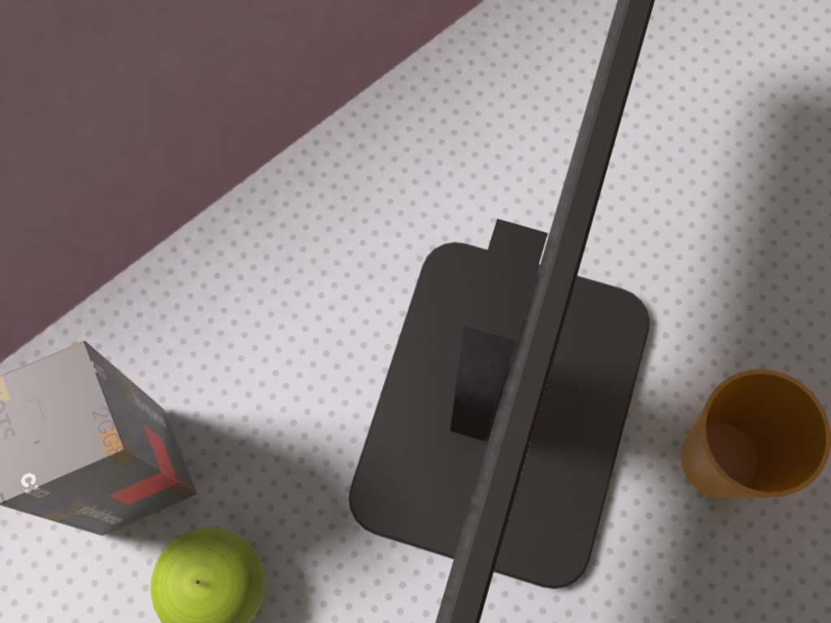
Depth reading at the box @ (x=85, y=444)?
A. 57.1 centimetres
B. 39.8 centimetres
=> A. 57.1 centimetres
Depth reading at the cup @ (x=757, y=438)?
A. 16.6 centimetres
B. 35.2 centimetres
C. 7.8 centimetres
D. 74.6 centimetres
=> D. 74.6 centimetres
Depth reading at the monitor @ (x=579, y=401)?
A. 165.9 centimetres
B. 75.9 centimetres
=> B. 75.9 centimetres
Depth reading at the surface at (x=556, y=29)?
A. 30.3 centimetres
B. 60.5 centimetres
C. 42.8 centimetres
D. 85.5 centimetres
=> D. 85.5 centimetres
